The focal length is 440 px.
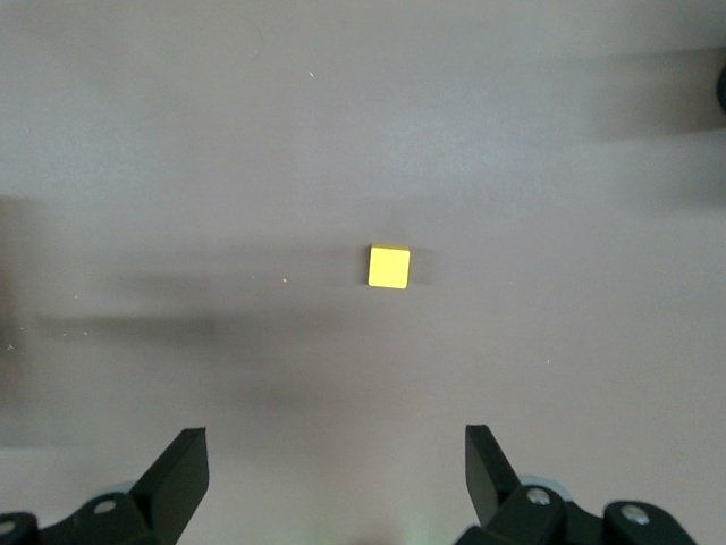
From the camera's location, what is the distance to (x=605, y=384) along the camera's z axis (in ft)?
2.060

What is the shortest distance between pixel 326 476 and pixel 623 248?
1.791 ft

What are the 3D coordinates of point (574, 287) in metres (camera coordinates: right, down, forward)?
(0.288, 0.019, 0.603)

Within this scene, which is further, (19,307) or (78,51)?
(19,307)

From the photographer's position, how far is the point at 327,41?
55.6 cm

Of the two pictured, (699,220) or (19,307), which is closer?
(699,220)

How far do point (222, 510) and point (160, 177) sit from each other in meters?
0.526

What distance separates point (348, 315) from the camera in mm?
627

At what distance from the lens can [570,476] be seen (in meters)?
0.659

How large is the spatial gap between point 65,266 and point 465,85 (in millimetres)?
613

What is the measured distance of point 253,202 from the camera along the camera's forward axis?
0.601m

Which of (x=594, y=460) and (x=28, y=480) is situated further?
(x=28, y=480)

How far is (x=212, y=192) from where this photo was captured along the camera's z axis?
0.601 m

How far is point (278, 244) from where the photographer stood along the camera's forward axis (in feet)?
2.007

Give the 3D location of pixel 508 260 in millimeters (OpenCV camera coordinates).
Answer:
(195, -19, 600)

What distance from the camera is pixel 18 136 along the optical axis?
0.596 meters

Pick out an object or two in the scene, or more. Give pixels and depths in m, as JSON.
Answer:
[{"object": "yellow block", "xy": [388, 267], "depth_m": 0.563}]

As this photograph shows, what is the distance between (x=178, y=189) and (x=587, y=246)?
0.563 meters
